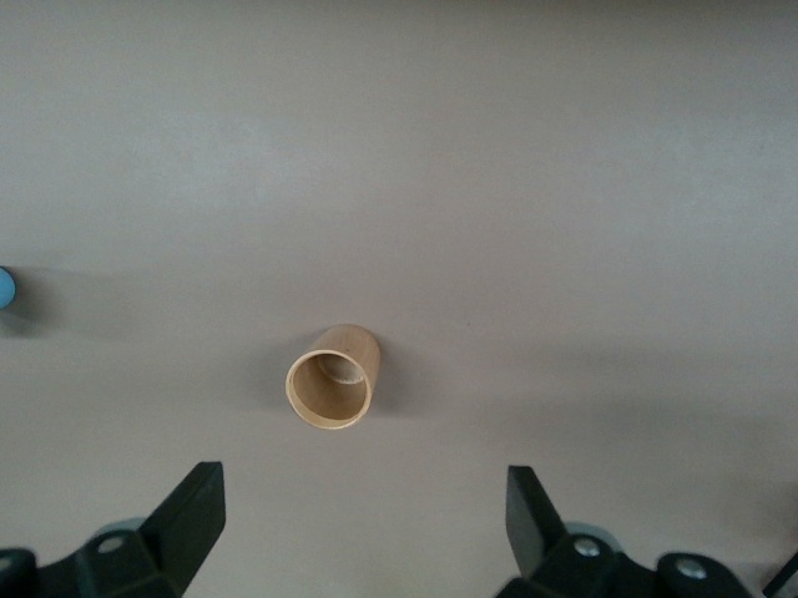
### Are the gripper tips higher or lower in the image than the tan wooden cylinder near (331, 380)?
Lower.

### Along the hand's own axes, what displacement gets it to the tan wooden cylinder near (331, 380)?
Left by 6.9 centimeters, down by 8.1 centimeters and forward by 40.1 centimeters.

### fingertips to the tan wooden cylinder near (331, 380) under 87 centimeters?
Yep.

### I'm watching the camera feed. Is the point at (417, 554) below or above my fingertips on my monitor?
Below.

